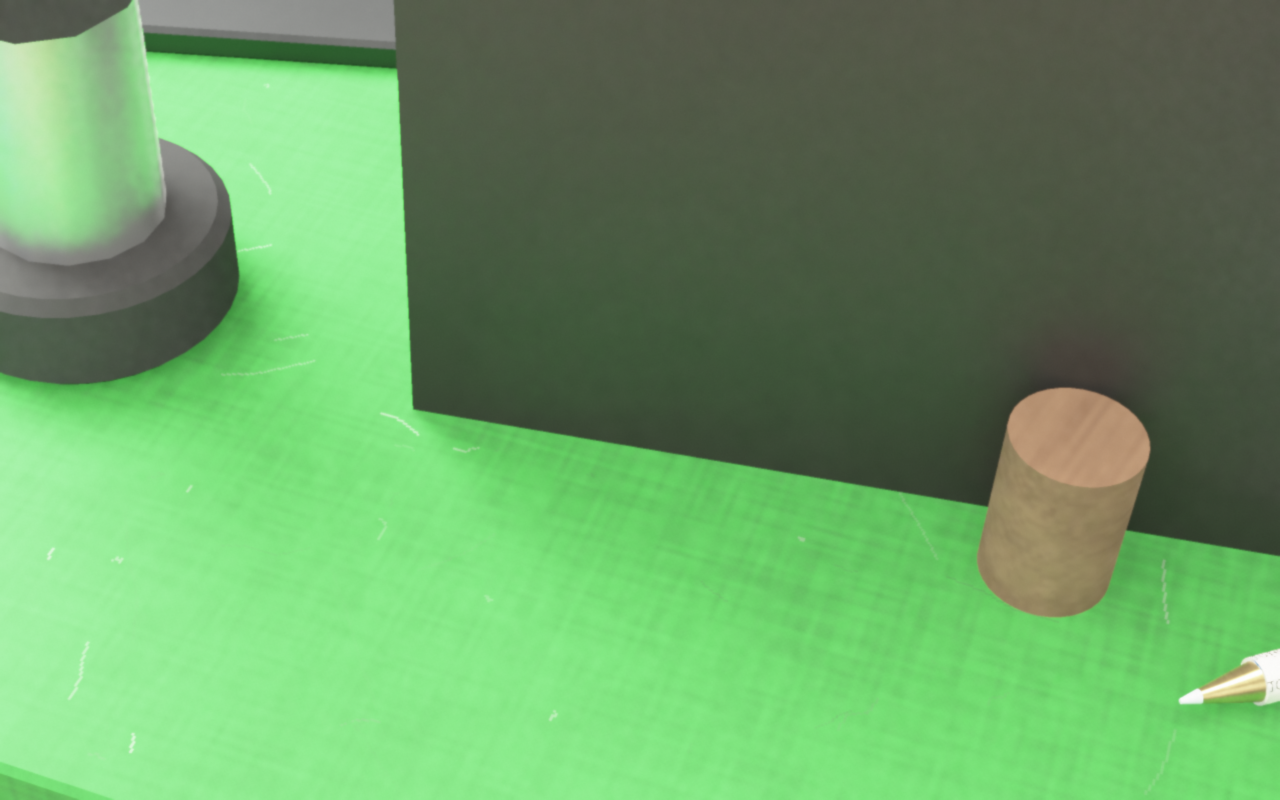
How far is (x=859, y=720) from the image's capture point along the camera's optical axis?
54.6cm

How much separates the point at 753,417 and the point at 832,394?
26 mm

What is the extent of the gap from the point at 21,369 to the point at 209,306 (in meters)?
0.06

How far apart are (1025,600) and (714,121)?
0.539ft

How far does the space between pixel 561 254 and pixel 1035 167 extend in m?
0.14

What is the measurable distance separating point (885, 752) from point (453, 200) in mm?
193

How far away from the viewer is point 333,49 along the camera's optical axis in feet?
2.47

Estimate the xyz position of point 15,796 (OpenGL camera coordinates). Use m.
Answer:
(-0.164, -0.104, -0.529)

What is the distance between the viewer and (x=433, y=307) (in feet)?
1.95

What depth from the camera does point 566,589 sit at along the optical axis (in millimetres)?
575

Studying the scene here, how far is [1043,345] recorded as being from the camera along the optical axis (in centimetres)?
56.0

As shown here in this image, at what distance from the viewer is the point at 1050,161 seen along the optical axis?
0.52 meters

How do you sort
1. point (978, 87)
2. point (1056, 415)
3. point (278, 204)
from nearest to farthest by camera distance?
point (978, 87) → point (1056, 415) → point (278, 204)

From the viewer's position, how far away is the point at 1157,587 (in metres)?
0.59

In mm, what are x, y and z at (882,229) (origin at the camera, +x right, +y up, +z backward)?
(65, 46, -544)

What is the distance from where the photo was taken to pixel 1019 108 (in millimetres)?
509

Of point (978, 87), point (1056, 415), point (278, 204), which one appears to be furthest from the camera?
point (278, 204)

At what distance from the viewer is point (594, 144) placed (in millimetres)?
543

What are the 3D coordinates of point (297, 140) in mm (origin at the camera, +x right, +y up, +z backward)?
(-123, 93, -723)

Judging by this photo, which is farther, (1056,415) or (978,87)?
(1056,415)

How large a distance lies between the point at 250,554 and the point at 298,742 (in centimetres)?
6.9

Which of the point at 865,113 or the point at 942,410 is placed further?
the point at 942,410
